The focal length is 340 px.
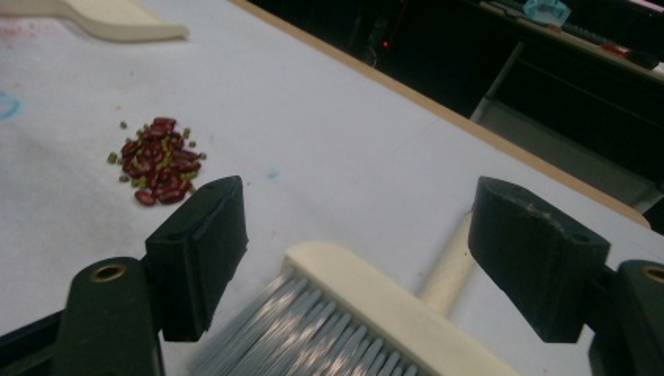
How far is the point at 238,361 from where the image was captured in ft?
0.52

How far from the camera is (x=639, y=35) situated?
129.3 centimetres

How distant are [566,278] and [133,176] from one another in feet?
0.77

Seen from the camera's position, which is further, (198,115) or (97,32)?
(97,32)

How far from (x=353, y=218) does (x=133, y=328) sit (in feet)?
0.68

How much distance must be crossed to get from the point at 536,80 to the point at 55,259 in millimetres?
1676

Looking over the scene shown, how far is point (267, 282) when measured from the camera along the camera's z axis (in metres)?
0.19

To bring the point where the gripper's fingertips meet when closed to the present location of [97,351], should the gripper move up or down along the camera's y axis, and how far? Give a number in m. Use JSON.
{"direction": "down", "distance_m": 0.016}

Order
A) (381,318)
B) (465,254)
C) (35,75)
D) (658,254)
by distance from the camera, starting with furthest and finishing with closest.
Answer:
1. (658,254)
2. (35,75)
3. (465,254)
4. (381,318)

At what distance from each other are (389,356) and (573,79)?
5.247 feet

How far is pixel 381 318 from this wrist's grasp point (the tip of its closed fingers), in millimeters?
93

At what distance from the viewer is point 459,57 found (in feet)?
5.31

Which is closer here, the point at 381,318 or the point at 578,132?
the point at 381,318

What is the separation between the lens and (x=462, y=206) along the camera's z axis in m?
0.30

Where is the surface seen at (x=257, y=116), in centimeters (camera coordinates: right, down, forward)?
(-7.0, -6.7, 32.2)

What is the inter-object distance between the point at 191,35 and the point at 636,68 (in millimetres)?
1109

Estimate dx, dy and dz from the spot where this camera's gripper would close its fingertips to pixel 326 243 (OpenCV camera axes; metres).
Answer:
(-0.012, 0.030, 0.108)

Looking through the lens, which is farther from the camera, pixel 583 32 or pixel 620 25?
pixel 620 25

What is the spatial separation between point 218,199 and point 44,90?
0.28 m

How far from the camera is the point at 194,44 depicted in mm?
404

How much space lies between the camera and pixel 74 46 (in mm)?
327

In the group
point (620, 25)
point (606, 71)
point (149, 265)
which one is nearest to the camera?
point (149, 265)

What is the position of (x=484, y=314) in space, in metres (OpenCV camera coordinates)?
(0.100, 0.083, 0.221)

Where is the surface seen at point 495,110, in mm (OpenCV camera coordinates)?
(751, -353, 1551)

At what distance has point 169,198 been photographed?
21.6cm

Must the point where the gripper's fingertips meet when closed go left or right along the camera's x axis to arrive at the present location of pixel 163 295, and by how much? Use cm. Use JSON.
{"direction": "left", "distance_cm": 4.2}

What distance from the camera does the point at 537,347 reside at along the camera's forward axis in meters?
0.21
